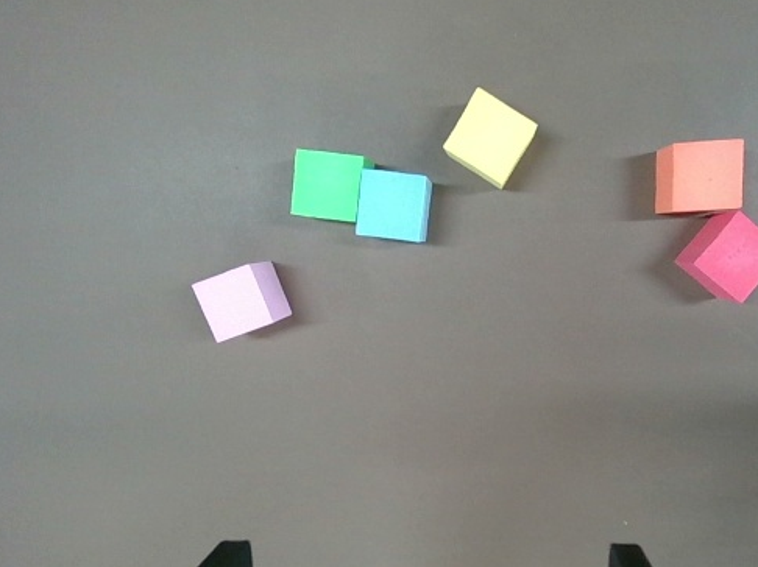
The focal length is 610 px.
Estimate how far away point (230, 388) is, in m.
0.650
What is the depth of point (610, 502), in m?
0.659
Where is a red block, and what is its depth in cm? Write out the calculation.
Pixel: (732, 254)
Edge pixels: (704, 286), (756, 226)
Size in the image = √((756 − 704)² + (286 − 226)²) = 79 px
Physical size ≈ 6.9 cm
Distance from the camera = focal length × physical size ÷ size in the image = 610 × 6.9 ÷ 79 = 53.3 cm
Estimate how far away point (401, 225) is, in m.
0.550
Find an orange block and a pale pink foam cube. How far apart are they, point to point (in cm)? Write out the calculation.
Orange block: at (701, 173), depth ≈ 53.3 cm
Pale pink foam cube: at (242, 298), depth ≈ 56.9 cm
Difference across the image ≈ 43.3 cm
Depth difference = 56.9 − 53.3 = 3.6 cm
Straight-line distance = √(difference across the image² + depth difference²) = √(43.3² + 3.6²) = 43.4 cm
